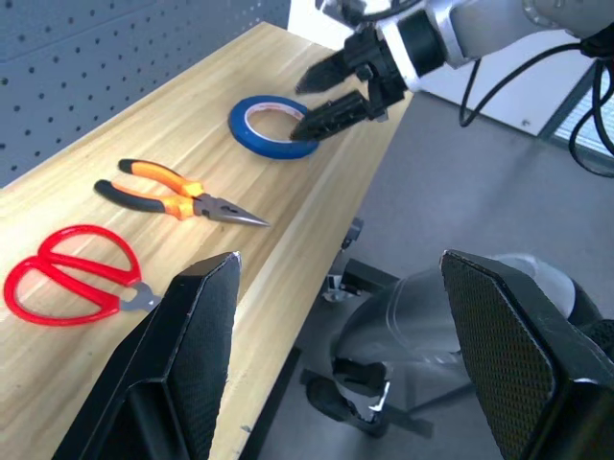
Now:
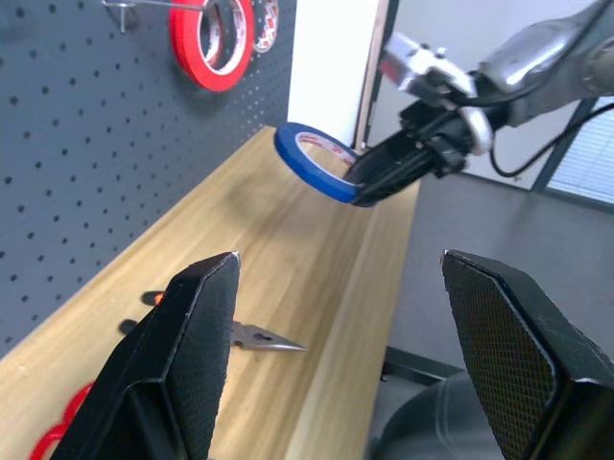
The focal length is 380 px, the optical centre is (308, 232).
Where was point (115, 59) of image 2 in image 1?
out of view
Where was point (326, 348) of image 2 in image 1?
[289, 227]
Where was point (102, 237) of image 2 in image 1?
[82, 101]
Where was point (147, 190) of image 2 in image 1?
[130, 62]
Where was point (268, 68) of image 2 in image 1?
out of view
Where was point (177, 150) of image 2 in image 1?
[164, 26]
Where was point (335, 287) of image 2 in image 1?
[307, 177]
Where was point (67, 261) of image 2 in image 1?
[46, 117]
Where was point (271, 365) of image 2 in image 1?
[235, 235]
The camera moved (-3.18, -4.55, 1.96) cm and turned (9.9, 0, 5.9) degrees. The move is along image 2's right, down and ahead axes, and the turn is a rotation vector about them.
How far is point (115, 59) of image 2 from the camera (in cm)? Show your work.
In image 1: out of view, so can't triangulate
Depth: about 30.9 cm
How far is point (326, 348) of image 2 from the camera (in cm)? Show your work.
In image 1: (289, 227)
Lens distortion: small
With the camera's turn undone = (289, 227) rotated by (-9.9, 0, -5.9) degrees = (292, 295)
Shift in y = 295 - 348 = -53 px
Pixels from centre = 295 - 232 = 63 px
Depth = (focal length * move down - pixels from centre * move ahead) / shift = (380 * (-4.55) - 63 * 1.96) / (-53) = (-1729 - 123.48) / (-53) = -1852.48 / (-53) = 35.0 cm
